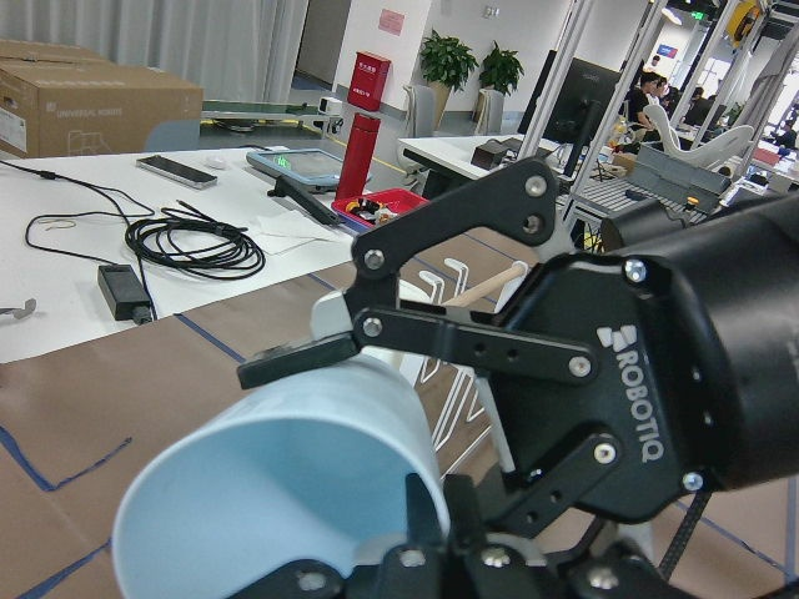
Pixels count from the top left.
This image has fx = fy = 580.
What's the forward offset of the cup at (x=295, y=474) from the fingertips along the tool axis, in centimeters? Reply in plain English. 3.9 cm in the pointing direction.
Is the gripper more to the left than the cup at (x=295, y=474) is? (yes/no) no
